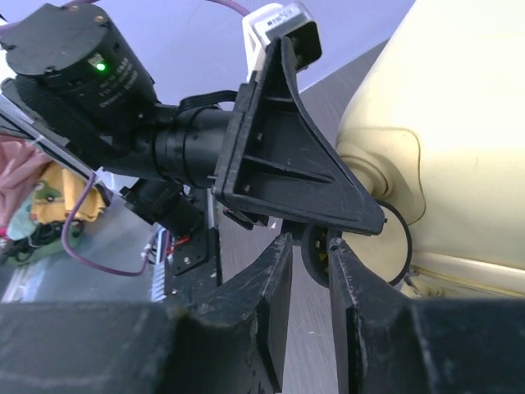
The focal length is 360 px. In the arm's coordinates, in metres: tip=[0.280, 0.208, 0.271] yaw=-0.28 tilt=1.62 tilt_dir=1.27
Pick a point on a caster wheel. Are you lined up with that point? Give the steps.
Caster wheel: at (382, 250)
Where the gripper would land, going straight down: (327, 268)
Gap right in the image ≈ 0.019 m
Gap up in the image ≈ 0.031 m
Image right, in the arm's axes = (cos(yaw), sin(yaw)) = (cos(-0.28), sin(-0.28)) = (0.961, -0.276)
Image up, in the arm's axes = (-sin(yaw), cos(yaw)) = (0.276, 0.961)
Move = gap right * image right + gap up * image up = 0.019 * (0.961, -0.276) + 0.031 * (0.276, 0.961) = (0.027, 0.025) m
New position = tip + move = (0.280, 0.208) + (0.027, 0.025) = (0.307, 0.233) m
Length of the move = sqrt(0.027^2 + 0.025^2) = 0.037 m
Lined up (within 0.02 m)? 0.037 >= 0.02, so no
